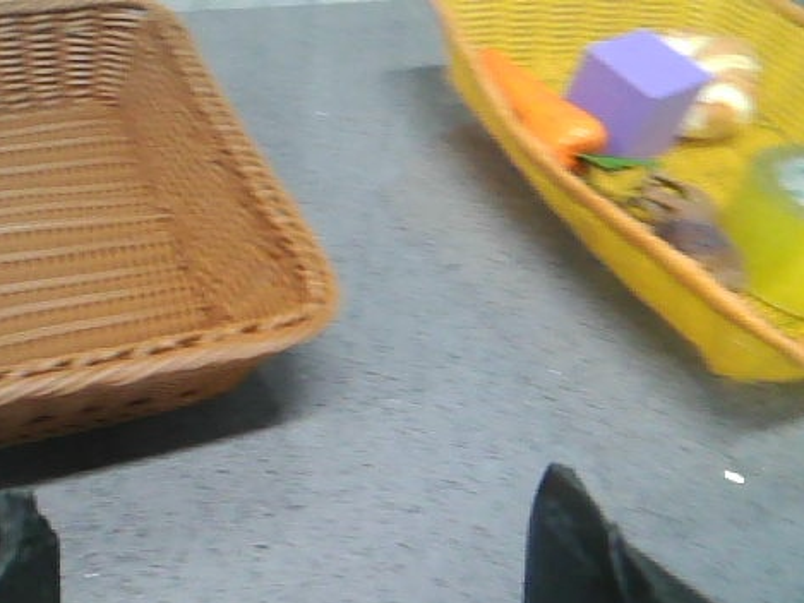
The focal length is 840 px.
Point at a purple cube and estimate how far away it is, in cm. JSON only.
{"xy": [633, 81], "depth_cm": 50.6}
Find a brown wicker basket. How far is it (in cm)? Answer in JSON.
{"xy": [31, 235], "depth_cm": 43.5}
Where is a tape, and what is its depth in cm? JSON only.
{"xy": [794, 213], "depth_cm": 42.9}
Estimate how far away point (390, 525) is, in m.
0.336
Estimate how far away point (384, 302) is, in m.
0.440
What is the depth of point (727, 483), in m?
0.367
